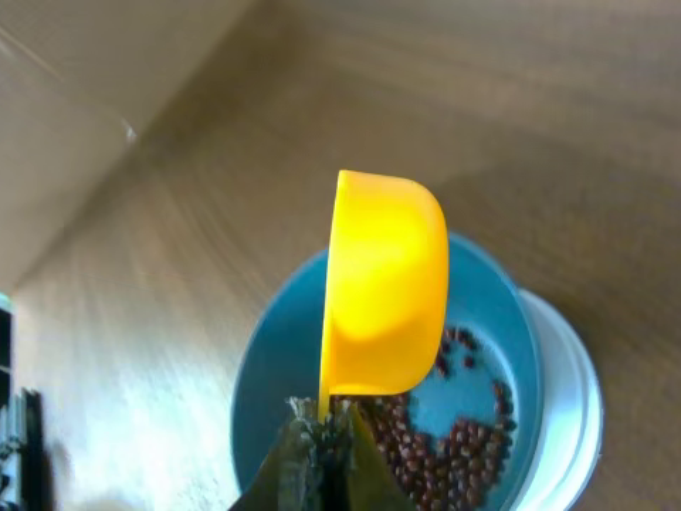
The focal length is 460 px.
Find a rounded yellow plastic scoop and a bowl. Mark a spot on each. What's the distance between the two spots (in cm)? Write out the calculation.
Rounded yellow plastic scoop: at (388, 264), depth ≈ 10.6 cm
Bowl: at (281, 362), depth ≈ 27.9 cm
Offset in the image plane ≈ 7.7 cm
Depth offset = 27.9 − 10.6 = 17.3 cm
Total distance = √(offset in the image plane² + depth offset²) = √(7.7² + 17.3²) = 18.9 cm
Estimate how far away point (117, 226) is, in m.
0.741
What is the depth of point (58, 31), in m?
0.738
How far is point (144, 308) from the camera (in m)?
0.566
